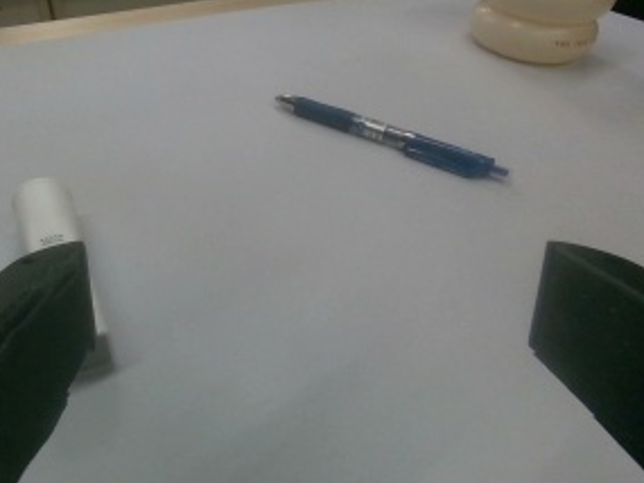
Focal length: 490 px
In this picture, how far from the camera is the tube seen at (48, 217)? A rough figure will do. 18 centimetres
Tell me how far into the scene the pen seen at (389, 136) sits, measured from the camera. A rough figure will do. 30 centimetres
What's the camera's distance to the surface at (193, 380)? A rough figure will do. 17 centimetres
